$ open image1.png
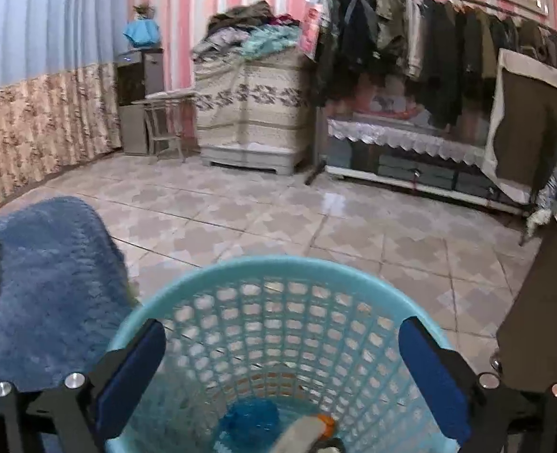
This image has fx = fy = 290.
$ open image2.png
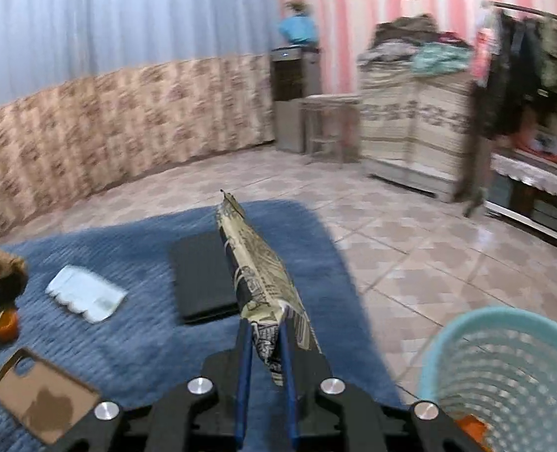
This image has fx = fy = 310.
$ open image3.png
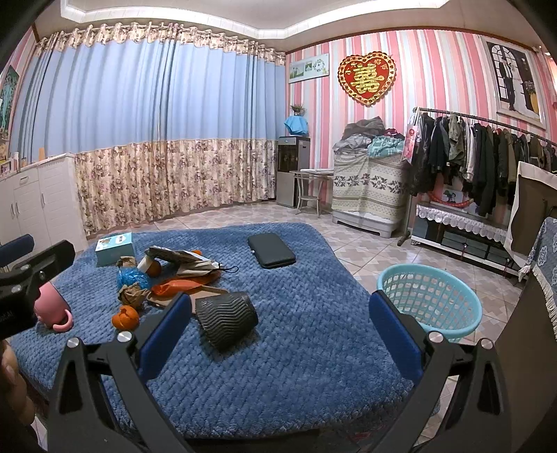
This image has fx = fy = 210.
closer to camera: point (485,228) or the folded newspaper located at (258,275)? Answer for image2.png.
Weighing point (485,228) against the folded newspaper located at (258,275) for camera distance, the nearer is the folded newspaper located at (258,275).
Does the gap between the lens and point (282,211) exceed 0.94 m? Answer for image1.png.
Yep.
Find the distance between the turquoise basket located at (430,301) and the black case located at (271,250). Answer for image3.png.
The segment joining the turquoise basket located at (430,301) and the black case located at (271,250) has a length of 0.435 m.
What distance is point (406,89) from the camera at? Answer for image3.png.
From where the picture was taken, point (406,89) is about 1.769 m away.
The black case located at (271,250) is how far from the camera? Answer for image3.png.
The camera's distance to the black case located at (271,250) comes out to 0.508 m.
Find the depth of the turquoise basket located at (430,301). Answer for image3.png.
Measured from the camera, the turquoise basket located at (430,301) is 0.428 m away.
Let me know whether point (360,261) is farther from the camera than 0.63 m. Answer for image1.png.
Yep.
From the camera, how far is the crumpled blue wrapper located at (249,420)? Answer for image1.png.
The crumpled blue wrapper located at (249,420) appears at a camera distance of 0.302 m.
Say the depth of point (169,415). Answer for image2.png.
Measured from the camera, point (169,415) is 0.057 m away.
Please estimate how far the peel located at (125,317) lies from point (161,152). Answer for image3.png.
Measured in 3D, the distance from the peel located at (125,317) to point (161,152) is 2.419 m.
